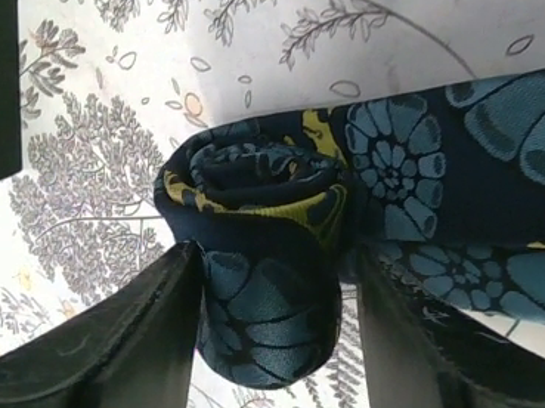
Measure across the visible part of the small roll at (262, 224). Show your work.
Physical size ≈ 6.5 cm
Edge pixels: (232, 126), (308, 373)
Size in pixels = sqrt((308 - 232)^2 + (373 - 126)^2) = 258 px
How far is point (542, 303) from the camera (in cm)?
12.6
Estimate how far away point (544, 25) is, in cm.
11.4
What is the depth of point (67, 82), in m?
0.238
